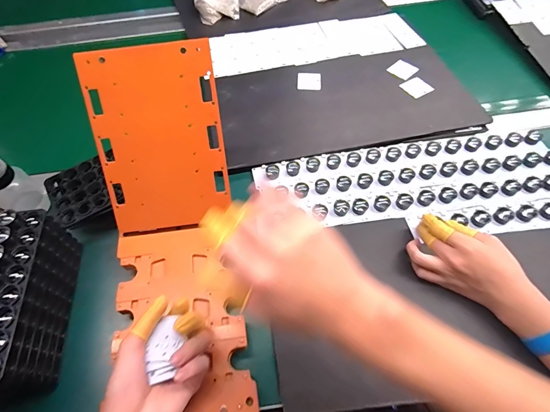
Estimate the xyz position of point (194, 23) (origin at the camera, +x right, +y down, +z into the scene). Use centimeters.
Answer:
(-19.8, -44.7, 76.6)

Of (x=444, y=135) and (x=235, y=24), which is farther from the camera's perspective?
(x=235, y=24)

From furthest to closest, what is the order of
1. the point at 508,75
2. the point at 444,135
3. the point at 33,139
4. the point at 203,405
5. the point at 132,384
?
the point at 33,139
the point at 508,75
the point at 444,135
the point at 203,405
the point at 132,384

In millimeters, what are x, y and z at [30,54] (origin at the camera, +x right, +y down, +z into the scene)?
(-590, -366, 723)

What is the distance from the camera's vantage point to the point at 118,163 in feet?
1.341

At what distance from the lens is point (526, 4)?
2.495 feet

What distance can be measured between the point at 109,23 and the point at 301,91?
0.566m

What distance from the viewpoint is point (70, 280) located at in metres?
0.438

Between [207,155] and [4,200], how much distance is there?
34.8 cm

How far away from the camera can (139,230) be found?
1.460 ft

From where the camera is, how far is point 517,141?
0.575 metres

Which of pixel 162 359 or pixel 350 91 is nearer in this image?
pixel 162 359

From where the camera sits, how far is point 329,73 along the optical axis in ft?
2.164

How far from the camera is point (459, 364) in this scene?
0.784ft

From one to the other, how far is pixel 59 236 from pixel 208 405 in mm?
288

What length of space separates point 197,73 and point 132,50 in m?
0.079

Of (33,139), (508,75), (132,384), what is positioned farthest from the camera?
(33,139)

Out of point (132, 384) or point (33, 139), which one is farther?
point (33, 139)

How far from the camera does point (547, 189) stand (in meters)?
0.530

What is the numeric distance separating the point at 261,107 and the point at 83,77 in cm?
32.3

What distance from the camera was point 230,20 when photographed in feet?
2.528

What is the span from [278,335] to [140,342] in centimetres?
17.2

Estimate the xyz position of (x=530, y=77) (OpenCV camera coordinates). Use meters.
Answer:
(0.502, -0.256, 0.684)
